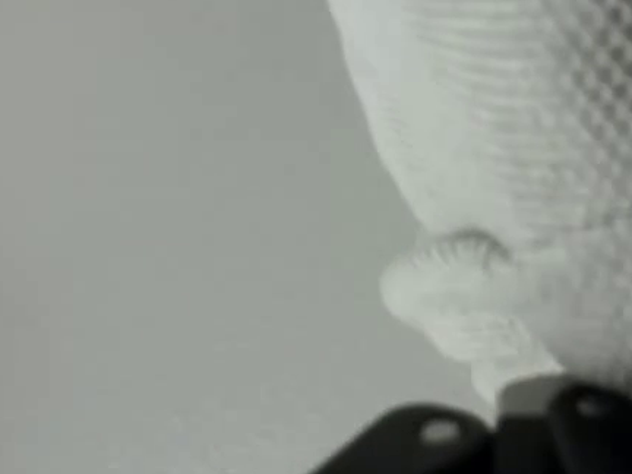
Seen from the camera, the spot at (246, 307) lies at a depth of 958 mm.
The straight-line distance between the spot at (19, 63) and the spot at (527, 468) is 1504 mm.
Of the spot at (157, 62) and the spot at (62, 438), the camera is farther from the spot at (157, 62).
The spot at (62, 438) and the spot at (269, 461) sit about 276 mm from each other.
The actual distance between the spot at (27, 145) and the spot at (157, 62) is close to 216 mm.
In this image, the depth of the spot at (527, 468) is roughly 117 mm.
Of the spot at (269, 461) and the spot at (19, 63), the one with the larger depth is the spot at (19, 63).
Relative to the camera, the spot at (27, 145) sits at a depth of 1396 mm.
